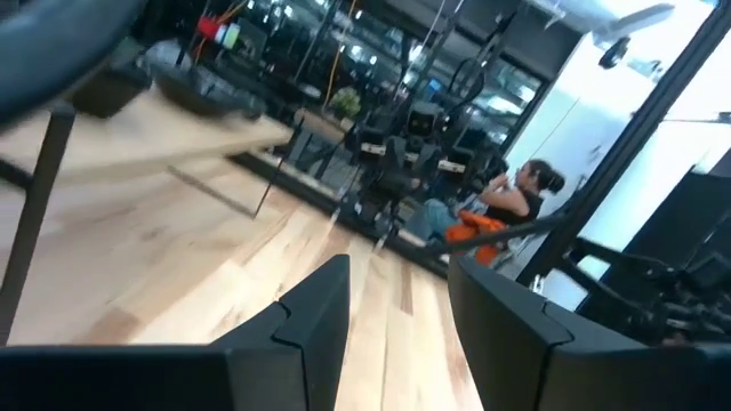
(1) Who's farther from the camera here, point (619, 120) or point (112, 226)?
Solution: Point (619, 120) sits farther back.
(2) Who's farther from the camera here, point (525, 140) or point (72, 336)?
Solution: Point (525, 140) sits farther back.
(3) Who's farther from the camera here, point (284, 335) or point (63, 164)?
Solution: Point (63, 164) sits farther back.
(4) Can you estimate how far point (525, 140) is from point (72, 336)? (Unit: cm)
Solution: approx 444.7 centimeters
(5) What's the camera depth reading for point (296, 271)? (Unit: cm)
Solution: It's roughly 50.5 centimeters from the lens.
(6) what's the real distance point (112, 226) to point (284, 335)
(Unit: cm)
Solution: 41.5 centimeters
